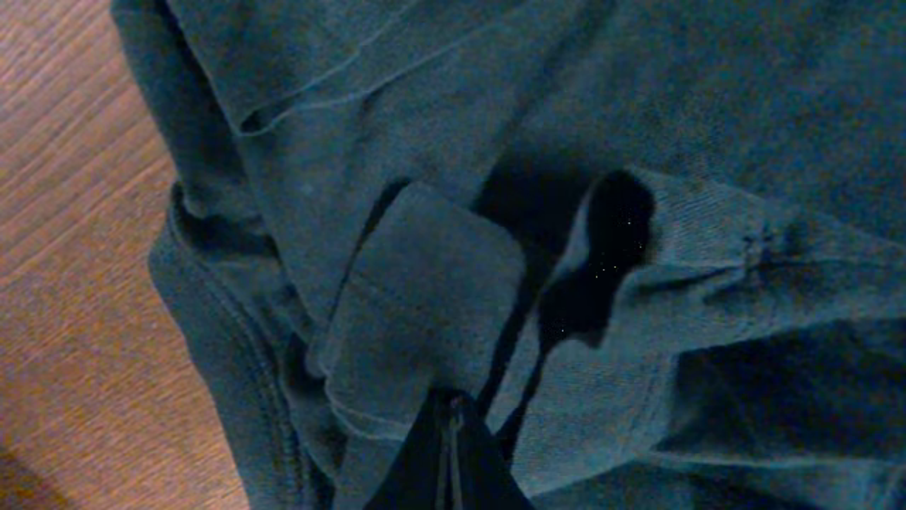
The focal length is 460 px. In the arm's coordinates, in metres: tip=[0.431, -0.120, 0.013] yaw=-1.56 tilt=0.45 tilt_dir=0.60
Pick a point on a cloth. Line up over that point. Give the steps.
Cloth: pixel (540, 204)
Going straight down, the gripper lands at: (473, 384)
Offset right in the picture ≈ 0.015 m
Offset up in the picture ≈ 0.045 m
Picture right, in the arm's axes = (cos(yaw), sin(yaw)) = (cos(-1.56), sin(-1.56)) = (0.011, -1.000)
Picture up, in the arm's axes = (-sin(yaw), cos(yaw)) = (1.000, 0.011)
Move = offset right × picture right + offset up × picture up = 0.015 × (0.011, -1.000) + 0.045 × (1.000, 0.011) = (0.045, -0.015) m
Target = tip + move = (0.431, -0.120) + (0.045, -0.015) = (0.476, -0.135) m
Distance to move = √(0.045² + (-0.015)²) = 0.047 m
Lined up before moving (within 0.02 m)? 0.047 ≥ 0.02, so no
